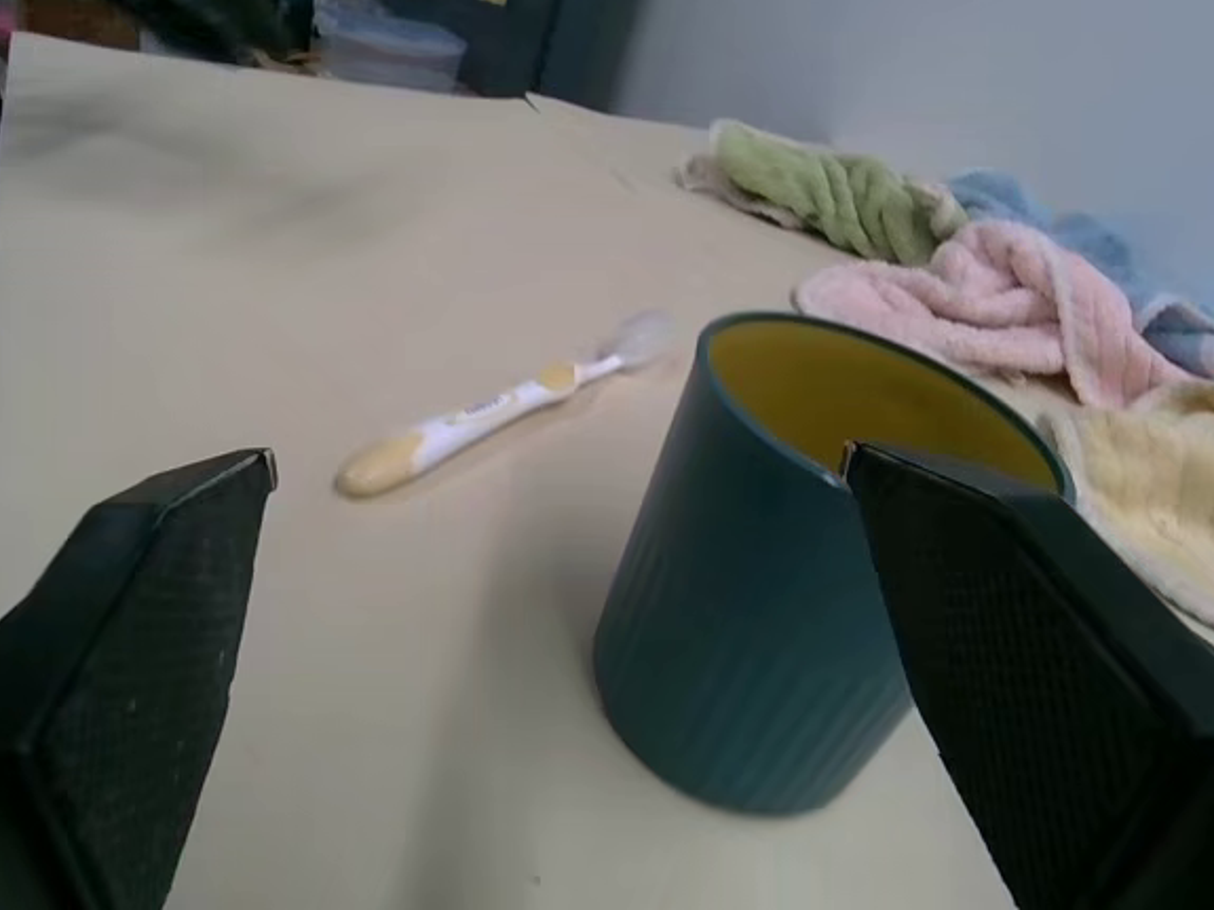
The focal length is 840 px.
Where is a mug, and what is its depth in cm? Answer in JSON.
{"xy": [744, 651], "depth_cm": 17.6}
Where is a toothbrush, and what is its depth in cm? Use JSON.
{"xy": [387, 465], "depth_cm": 26.4}
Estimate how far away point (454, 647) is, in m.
0.220
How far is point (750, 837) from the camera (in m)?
0.192
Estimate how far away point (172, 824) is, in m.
0.070
